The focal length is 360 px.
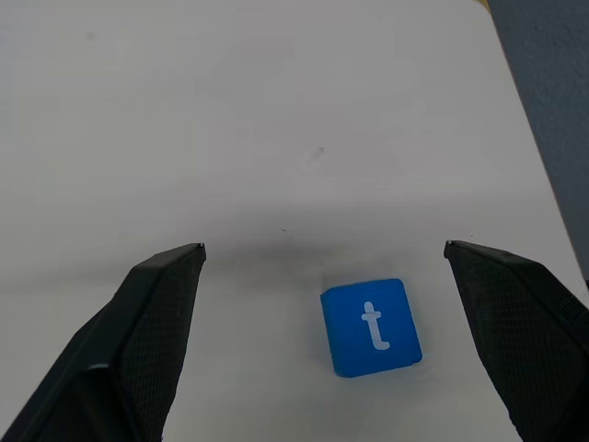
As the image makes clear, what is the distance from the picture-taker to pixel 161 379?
0.071 metres

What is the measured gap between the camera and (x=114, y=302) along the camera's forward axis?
0.217 feet

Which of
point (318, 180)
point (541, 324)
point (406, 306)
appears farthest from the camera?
point (318, 180)

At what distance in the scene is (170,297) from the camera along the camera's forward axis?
3.01 inches

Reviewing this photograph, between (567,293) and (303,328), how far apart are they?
0.306 feet

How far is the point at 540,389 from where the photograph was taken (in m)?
0.066

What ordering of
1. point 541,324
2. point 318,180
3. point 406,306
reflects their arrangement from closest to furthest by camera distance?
point 541,324, point 406,306, point 318,180

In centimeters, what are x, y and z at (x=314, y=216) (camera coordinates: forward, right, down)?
(16.5, 1.1, -0.2)

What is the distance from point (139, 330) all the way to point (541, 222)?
0.601 feet

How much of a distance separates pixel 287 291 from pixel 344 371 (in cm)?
4.1

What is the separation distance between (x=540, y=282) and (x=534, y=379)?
1.8 cm

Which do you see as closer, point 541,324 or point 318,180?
point 541,324

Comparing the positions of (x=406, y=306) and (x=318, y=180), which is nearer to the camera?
(x=406, y=306)

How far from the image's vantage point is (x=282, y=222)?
16.2 cm

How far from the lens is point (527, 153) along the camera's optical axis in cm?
18.9

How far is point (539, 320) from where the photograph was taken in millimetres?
66

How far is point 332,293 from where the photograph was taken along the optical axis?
0.434 feet

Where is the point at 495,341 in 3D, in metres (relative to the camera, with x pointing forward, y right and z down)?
(0.080, 0.046, 0.027)

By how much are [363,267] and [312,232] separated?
0.087 feet

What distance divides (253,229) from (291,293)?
0.032 meters

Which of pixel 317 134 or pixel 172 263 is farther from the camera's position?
pixel 317 134

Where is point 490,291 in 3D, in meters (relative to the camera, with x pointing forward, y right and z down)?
(0.082, 0.046, 0.016)

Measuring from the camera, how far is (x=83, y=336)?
0.061 meters
